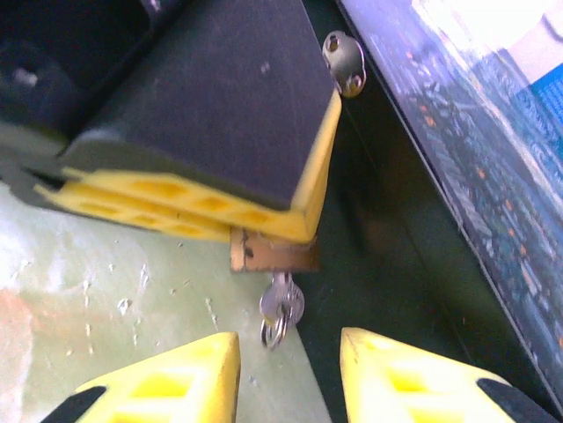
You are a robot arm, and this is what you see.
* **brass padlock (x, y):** column 274, row 252
